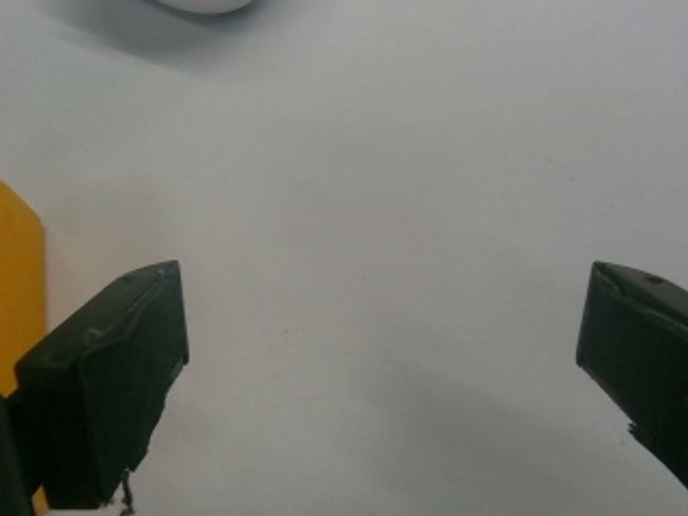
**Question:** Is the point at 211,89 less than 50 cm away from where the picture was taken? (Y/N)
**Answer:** Y

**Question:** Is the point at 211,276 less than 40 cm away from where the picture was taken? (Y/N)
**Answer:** Y

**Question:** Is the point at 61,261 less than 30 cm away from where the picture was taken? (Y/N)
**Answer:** Y

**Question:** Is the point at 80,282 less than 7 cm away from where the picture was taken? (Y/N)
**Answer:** N

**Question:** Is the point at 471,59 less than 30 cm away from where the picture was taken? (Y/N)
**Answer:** Y

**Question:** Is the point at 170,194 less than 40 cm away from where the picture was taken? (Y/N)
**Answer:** Y

